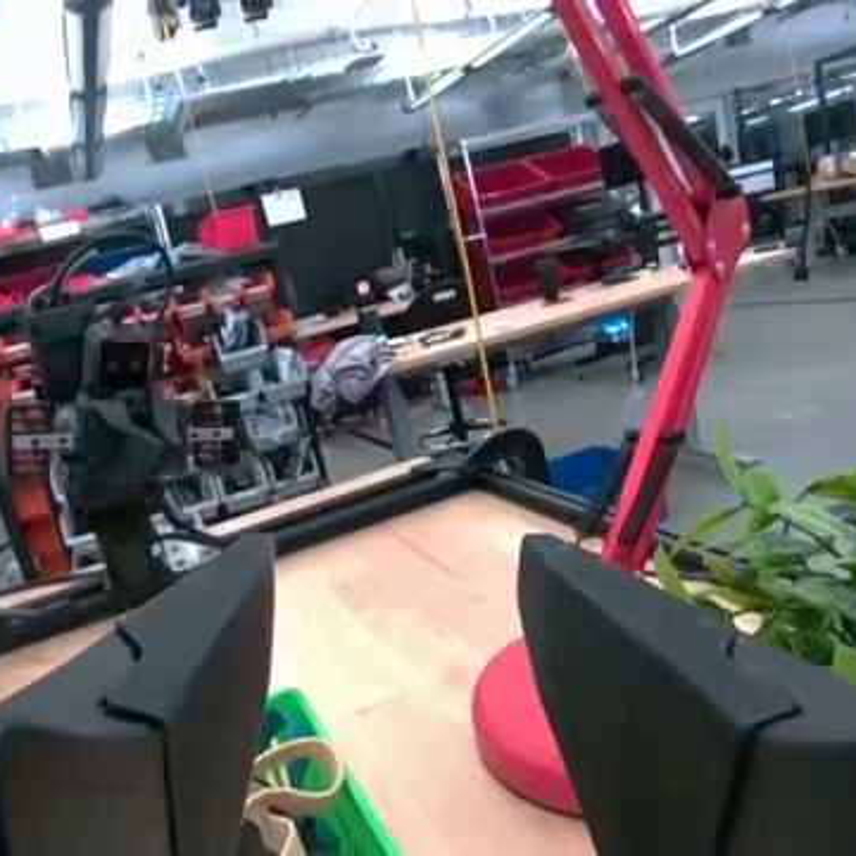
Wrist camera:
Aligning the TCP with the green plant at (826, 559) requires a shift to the right.
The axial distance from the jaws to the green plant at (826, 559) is 10 cm.
